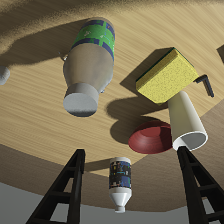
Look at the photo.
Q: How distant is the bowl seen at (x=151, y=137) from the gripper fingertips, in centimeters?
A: 35.4
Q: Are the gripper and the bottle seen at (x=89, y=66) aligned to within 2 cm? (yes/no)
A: No
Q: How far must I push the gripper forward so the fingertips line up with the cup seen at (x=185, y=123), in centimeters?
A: 12.0
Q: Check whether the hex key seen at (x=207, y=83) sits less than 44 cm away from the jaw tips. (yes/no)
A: Yes
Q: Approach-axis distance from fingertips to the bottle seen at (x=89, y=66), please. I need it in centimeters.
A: 7.4
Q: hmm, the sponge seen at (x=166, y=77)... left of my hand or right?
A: right
